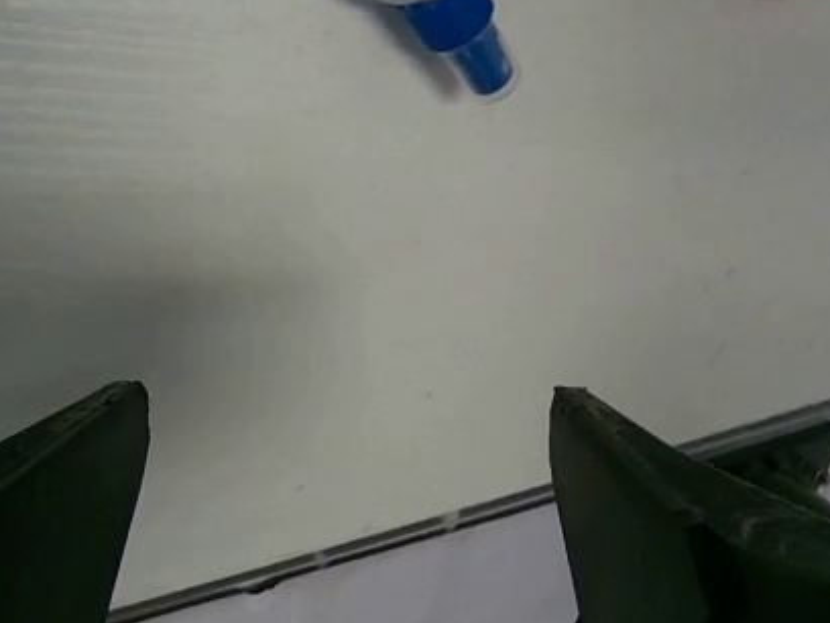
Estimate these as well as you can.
Report the depth value at the blue cap at (454, 25). Round it.
Answer: Around 0.21 meters.
teleop check: sideways distance from claw to the blue cap at (454, 25)? Round it.
Answer: 0.03 meters to the right.
